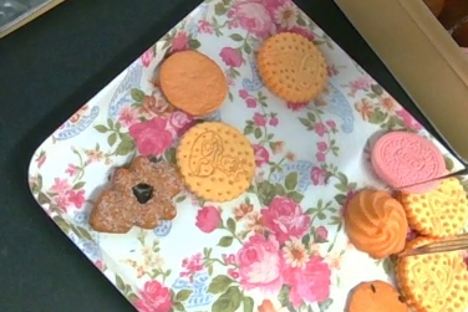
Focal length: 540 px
(1) Suppose the gripper picks items starting from the bottom of the frame and working up. Which of the orange swirl cookie at column 375, row 215 or the pink cookie at column 407, row 162 does it pick first?
Solution: the orange swirl cookie
(2) If you stood behind the camera looking the way it points, which hand would be on the side of the orange swirl cookie at column 375, row 215: right or left?
Solution: right
